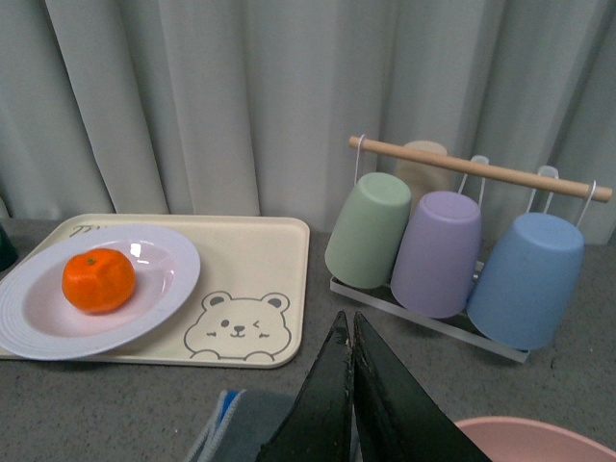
the cup rack at (481,169) depth estimate: 39 cm.
